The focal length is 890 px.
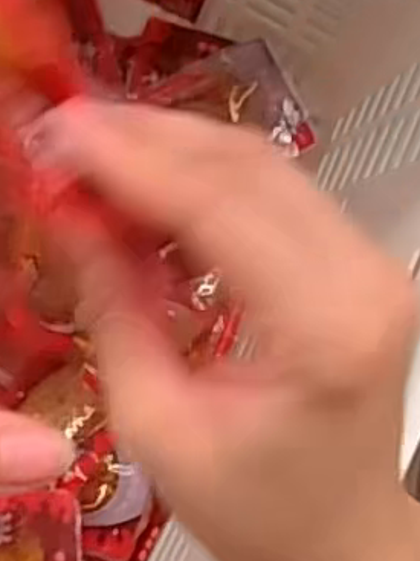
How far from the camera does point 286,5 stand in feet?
1.47

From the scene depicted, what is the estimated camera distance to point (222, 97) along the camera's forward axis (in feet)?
1.54

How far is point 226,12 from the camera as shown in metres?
0.47

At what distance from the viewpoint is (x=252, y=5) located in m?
0.46

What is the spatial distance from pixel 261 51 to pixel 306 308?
31.5cm

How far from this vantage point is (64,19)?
459mm

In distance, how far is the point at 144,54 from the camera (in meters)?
0.47

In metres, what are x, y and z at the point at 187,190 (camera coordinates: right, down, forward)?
(-0.005, -0.019, 0.185)

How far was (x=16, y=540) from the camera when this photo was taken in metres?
0.42

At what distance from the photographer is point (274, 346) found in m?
0.18

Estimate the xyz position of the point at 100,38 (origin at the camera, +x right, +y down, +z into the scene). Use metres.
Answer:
(-0.058, -0.127, 0.469)

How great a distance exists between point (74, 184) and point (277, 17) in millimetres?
299

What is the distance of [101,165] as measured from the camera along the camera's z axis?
0.19 metres

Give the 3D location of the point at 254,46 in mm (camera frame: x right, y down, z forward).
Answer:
(23, -123, 471)

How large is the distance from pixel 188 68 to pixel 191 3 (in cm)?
3.3
